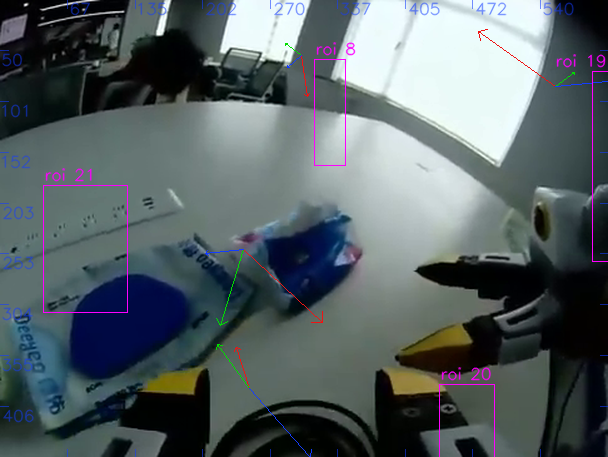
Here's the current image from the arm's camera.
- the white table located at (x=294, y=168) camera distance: 18.0 inches.
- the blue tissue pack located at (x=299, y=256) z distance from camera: 10.5 inches.
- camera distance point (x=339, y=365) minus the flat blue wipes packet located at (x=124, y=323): 1.3 inches.
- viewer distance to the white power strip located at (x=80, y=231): 9.2 inches.
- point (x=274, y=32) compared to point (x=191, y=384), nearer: Point (x=191, y=384).
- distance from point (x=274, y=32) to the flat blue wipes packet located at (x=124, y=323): 132.5 inches.
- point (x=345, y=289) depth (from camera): 10.6 inches.
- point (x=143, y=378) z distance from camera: 5.6 inches.
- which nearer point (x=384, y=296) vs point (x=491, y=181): Point (x=384, y=296).
